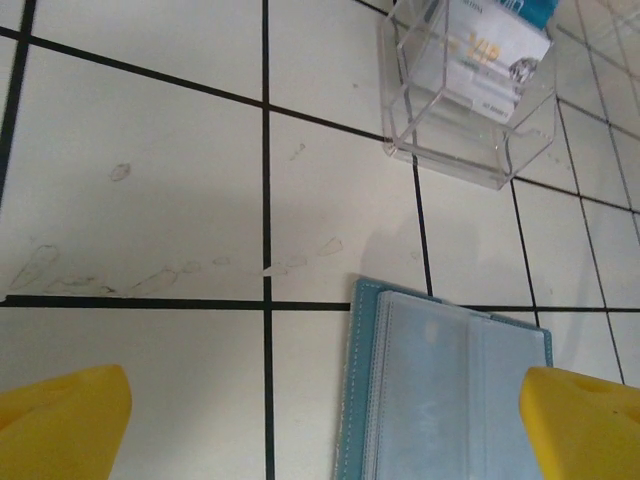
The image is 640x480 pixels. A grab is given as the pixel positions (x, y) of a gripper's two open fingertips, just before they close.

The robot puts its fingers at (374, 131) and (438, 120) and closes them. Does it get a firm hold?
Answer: No

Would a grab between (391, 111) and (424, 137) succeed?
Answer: Yes

